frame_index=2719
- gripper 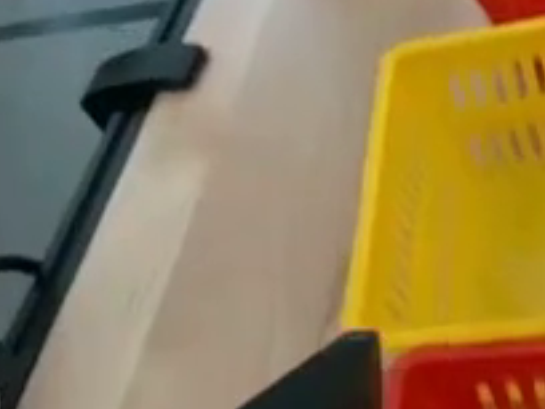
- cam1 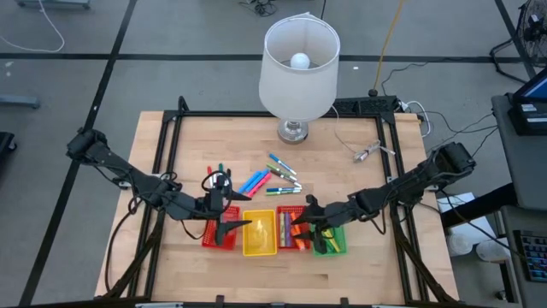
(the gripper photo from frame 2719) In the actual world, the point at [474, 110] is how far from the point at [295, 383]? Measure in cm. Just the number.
20.9
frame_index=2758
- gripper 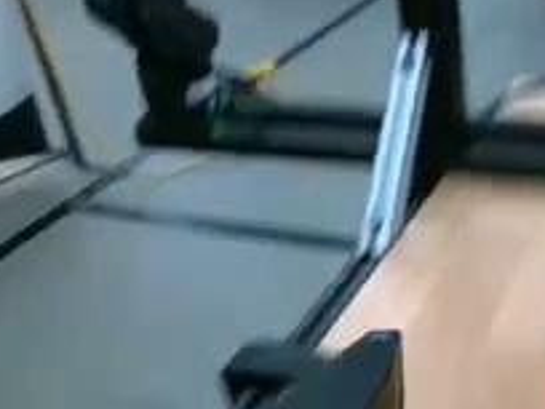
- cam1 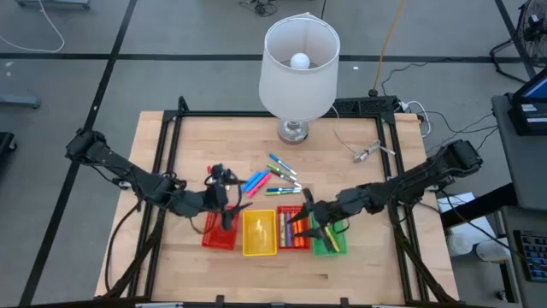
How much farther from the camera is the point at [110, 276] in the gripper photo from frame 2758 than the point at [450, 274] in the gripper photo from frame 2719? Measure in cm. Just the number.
198.6
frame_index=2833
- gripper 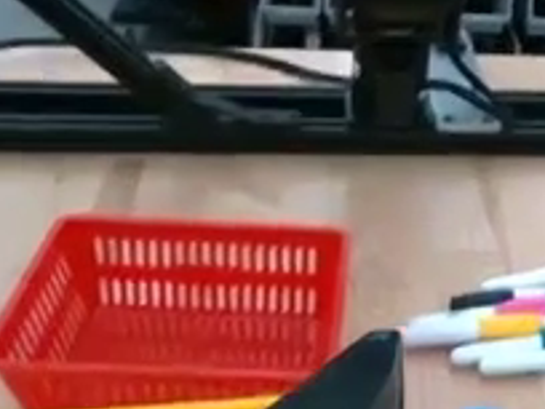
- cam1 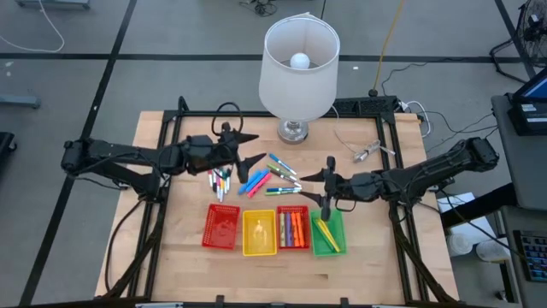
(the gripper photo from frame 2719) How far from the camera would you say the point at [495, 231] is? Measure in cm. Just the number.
28.2
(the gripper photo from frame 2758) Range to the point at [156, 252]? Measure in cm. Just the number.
232.5
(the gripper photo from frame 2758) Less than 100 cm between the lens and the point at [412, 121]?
Yes.
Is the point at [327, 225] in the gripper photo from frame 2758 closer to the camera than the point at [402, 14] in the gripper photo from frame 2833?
No.
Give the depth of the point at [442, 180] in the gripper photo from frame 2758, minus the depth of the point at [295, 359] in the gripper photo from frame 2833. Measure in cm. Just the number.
16.9
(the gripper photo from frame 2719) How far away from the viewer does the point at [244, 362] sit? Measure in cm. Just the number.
29.3
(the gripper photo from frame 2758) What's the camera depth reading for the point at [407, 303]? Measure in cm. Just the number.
50.7
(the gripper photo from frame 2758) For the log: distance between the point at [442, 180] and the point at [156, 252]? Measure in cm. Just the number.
174.5
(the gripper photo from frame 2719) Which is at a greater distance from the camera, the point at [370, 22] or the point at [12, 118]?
point at [12, 118]
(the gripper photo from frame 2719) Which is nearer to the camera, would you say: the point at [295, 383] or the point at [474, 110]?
point at [295, 383]
